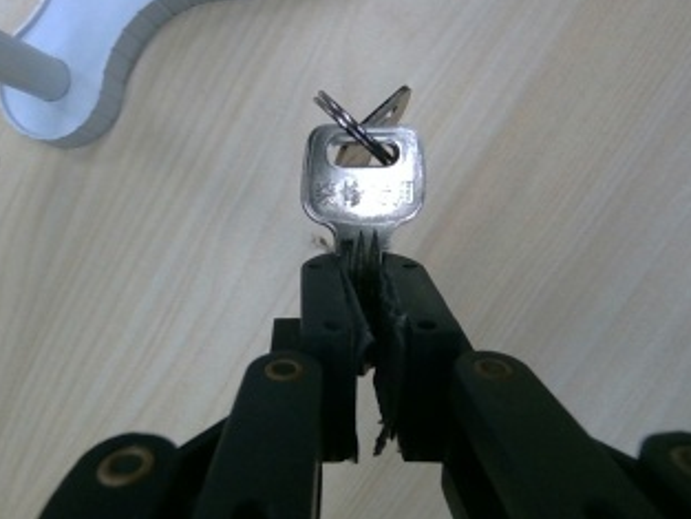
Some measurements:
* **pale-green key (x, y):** Not found.
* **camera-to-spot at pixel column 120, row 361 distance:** 0.230 m.
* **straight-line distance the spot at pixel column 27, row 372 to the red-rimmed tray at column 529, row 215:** Not in this picture.
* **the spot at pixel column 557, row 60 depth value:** 0.201 m.
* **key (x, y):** column 360, row 186
